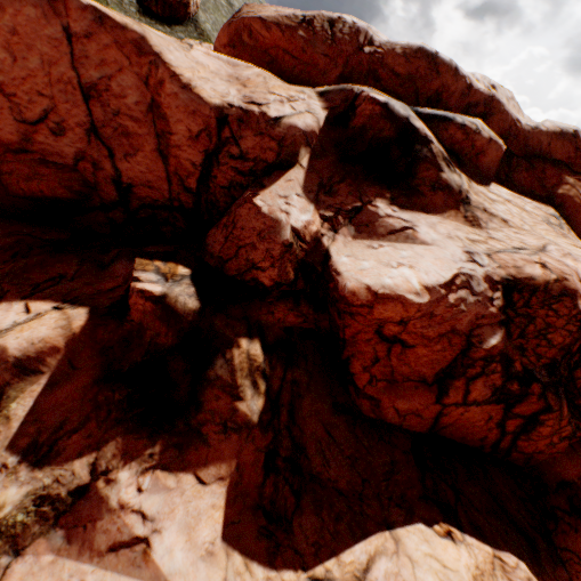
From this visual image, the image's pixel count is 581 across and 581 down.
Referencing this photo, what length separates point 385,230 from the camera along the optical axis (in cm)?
1766

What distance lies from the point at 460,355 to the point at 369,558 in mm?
7744

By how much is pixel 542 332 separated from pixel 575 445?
693 centimetres

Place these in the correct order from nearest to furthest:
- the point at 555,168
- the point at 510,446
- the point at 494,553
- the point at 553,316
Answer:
the point at 494,553, the point at 553,316, the point at 510,446, the point at 555,168

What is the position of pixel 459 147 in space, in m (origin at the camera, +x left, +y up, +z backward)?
(-10.62, 9.02, -22.22)

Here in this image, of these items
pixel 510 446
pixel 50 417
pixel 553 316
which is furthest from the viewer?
pixel 510 446

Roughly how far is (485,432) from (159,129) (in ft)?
69.1

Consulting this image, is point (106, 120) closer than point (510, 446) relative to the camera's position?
No

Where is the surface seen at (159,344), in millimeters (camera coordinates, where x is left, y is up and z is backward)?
(5106, -2031, -14490)

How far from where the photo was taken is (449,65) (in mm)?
23188

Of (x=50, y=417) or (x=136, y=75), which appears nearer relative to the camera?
(x=50, y=417)

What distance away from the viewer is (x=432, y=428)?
52.2 ft

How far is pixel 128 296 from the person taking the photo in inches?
592

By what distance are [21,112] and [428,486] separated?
81.7 ft

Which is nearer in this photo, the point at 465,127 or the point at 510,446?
the point at 510,446

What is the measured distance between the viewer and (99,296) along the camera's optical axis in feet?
51.4

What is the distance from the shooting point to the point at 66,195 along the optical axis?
19.1 m

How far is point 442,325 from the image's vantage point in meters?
14.5

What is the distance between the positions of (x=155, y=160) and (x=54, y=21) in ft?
25.4

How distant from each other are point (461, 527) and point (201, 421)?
964 cm

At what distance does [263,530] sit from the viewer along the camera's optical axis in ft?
39.6

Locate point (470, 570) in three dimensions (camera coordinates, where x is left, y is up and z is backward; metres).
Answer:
(-5.50, -8.46, -11.67)

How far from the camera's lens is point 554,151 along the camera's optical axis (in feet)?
84.8
